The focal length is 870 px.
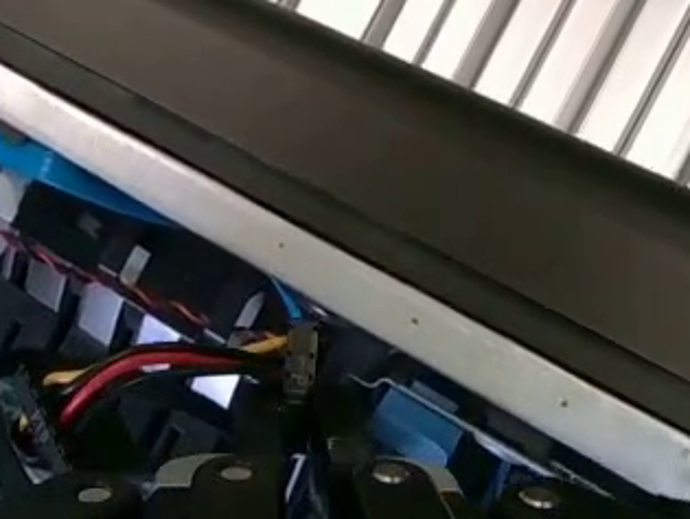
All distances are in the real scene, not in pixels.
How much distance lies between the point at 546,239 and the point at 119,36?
0.312ft

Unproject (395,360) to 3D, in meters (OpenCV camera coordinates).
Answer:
(0.010, 0.021, 0.185)

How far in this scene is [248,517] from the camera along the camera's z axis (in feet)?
0.33

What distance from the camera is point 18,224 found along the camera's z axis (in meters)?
0.25

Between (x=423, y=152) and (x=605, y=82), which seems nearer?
(x=423, y=152)

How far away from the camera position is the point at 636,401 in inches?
6.05

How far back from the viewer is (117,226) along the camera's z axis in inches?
9.76

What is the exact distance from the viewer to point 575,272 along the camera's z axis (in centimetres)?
15.6

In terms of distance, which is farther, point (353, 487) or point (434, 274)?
point (434, 274)

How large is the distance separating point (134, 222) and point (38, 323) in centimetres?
5.0

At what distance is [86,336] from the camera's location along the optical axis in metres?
0.26

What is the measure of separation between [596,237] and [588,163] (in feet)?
0.05

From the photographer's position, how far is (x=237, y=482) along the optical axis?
10.9cm

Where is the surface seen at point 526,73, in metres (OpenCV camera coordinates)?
(0.068, -0.071, 0.331)

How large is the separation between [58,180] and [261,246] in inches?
2.05

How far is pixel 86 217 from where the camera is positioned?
0.25 m

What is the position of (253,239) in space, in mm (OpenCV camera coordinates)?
(-18, -4, 168)

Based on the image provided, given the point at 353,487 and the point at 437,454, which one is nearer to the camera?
the point at 353,487

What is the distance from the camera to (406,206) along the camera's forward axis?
0.529ft

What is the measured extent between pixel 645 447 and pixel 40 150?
134 millimetres

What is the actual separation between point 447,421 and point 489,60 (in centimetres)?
19.6

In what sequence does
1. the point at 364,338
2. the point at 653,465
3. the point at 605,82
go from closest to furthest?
the point at 653,465 < the point at 364,338 < the point at 605,82

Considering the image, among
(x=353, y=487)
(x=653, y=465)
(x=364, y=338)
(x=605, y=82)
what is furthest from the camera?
(x=605, y=82)
